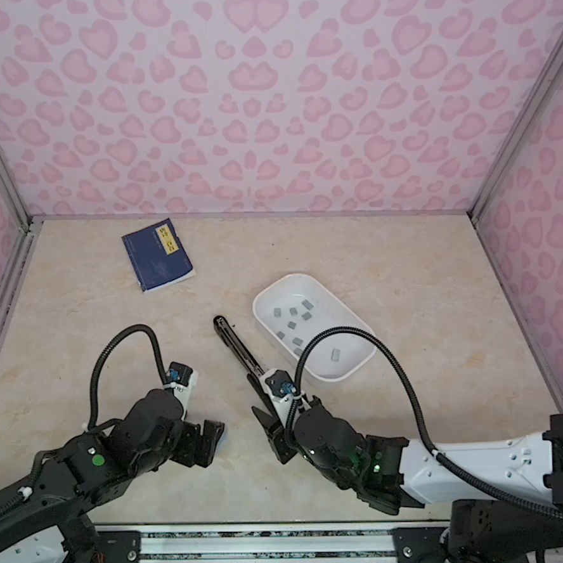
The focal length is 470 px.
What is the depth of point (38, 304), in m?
1.07
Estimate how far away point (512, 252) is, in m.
1.14
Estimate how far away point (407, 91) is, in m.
1.01
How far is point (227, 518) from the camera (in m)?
0.79
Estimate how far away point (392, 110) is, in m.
1.04
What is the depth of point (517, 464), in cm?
48.3
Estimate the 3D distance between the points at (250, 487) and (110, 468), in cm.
32.7
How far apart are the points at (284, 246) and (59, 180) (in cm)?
58.6
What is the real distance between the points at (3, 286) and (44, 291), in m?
0.14
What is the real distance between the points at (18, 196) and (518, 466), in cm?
115.7
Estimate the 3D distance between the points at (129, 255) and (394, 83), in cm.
70.7
